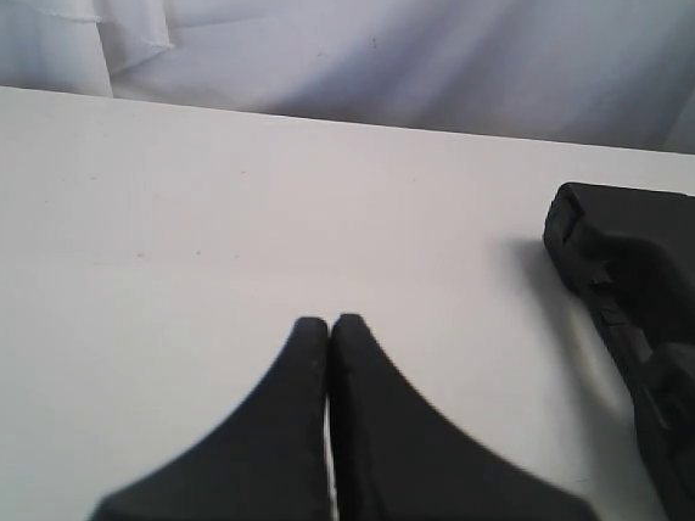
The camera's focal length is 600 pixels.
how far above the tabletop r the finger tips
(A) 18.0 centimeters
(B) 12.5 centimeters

A

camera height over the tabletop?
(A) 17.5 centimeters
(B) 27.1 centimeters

B

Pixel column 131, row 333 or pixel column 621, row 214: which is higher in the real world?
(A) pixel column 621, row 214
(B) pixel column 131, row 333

A

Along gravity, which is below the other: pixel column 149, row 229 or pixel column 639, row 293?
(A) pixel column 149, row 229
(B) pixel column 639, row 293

A

